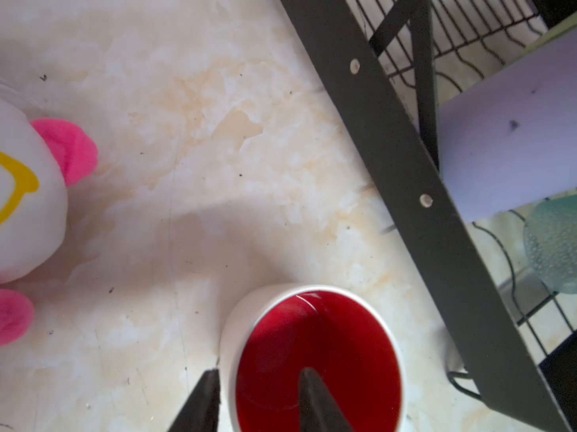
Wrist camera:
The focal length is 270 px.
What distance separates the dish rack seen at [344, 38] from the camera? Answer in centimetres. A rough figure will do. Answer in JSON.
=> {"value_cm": 18}
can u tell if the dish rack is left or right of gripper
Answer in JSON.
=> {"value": "right"}
